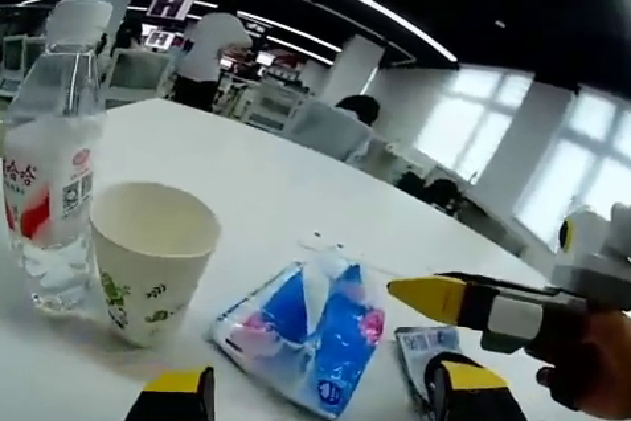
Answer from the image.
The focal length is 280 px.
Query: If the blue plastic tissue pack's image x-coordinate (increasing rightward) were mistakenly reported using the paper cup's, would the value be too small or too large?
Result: too small
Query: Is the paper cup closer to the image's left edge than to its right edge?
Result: yes
